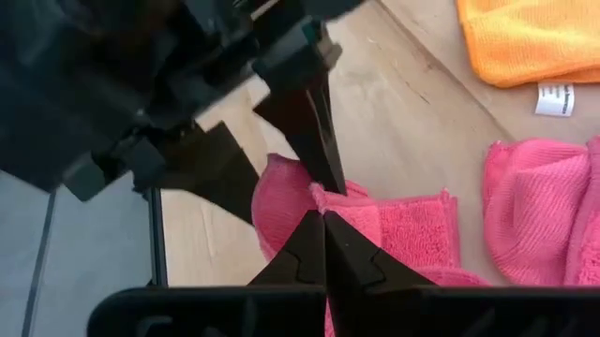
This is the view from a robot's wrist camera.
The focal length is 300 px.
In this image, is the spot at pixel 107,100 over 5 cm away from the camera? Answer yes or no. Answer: Yes.
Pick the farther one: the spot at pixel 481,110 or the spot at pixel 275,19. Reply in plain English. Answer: Comparing the spot at pixel 275,19 and the spot at pixel 481,110, the more distant object is the spot at pixel 481,110.
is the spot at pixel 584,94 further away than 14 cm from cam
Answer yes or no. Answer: Yes.
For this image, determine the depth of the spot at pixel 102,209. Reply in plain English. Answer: From the lens, the spot at pixel 102,209 is about 178.4 cm away.
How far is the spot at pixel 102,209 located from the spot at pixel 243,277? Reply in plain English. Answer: The straight-line distance between the spot at pixel 102,209 and the spot at pixel 243,277 is 187.6 cm.
